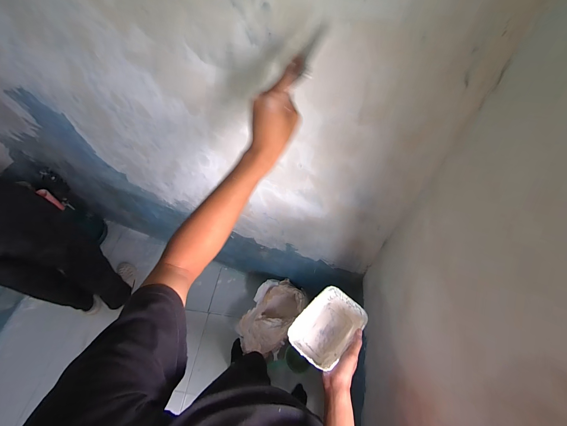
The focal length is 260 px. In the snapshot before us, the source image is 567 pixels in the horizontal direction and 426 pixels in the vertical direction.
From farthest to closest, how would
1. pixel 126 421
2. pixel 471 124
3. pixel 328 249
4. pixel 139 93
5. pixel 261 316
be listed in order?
1. pixel 261 316
2. pixel 328 249
3. pixel 139 93
4. pixel 471 124
5. pixel 126 421

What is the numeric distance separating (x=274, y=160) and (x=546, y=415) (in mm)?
435

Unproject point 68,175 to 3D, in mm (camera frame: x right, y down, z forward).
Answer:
(-1207, -208, 1438)

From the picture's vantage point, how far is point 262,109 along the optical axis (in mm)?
363

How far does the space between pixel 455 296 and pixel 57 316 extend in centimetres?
202.6

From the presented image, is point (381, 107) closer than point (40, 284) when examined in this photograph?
Yes

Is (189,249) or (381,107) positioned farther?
(381,107)

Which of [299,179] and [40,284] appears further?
[40,284]

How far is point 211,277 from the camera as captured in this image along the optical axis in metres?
1.678

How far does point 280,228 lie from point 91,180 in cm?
112.1

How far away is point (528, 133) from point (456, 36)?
0.539ft

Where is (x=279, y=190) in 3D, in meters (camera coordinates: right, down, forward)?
(-0.011, -0.070, 0.813)

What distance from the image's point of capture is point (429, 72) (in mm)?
405

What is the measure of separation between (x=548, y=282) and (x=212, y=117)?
683mm

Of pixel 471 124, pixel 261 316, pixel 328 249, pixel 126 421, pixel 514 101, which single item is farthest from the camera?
pixel 261 316

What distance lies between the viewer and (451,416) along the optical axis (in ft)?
1.328

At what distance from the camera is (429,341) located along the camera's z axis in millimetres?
489

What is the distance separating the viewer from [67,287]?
4.197ft

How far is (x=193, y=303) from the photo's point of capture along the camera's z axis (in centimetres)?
156.7

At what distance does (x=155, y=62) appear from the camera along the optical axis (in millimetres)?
587

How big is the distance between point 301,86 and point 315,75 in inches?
1.43

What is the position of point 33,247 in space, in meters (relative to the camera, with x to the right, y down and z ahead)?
(-0.983, 0.137, 1.009)

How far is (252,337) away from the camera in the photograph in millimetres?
1306
